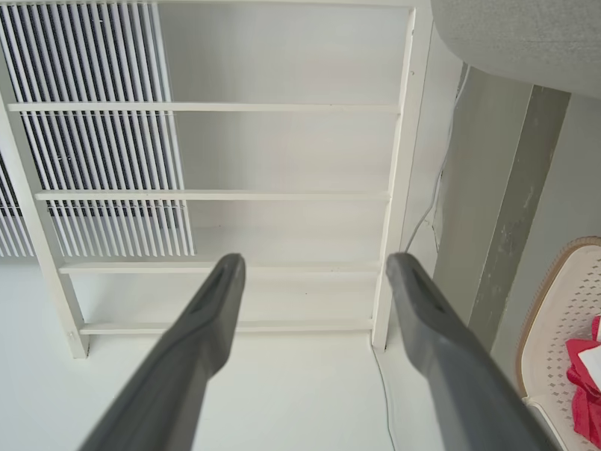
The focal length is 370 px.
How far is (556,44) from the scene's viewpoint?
231 mm

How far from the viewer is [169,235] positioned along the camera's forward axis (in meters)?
0.986

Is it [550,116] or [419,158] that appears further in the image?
[419,158]

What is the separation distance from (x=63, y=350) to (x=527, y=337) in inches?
45.95

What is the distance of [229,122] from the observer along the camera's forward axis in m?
1.020

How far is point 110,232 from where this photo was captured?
37.64 inches

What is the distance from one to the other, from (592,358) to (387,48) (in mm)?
809

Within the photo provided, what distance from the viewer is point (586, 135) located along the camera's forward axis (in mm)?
586

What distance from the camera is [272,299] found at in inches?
42.56

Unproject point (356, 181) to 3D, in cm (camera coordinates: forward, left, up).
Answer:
(110.3, -17.2, 13.1)

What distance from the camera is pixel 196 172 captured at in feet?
3.532

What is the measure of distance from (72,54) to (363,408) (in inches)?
43.38

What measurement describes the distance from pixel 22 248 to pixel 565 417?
1.395m

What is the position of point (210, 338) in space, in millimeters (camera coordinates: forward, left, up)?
(83, 20, -26)

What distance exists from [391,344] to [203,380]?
1.058 meters

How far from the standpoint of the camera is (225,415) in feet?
3.190

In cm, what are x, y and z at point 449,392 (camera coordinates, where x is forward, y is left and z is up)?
(7.0, -2.9, -3.3)

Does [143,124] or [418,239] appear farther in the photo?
[418,239]

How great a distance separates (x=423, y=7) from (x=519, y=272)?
0.568 meters

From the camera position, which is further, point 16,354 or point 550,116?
point 16,354

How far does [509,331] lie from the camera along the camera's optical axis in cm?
79.9
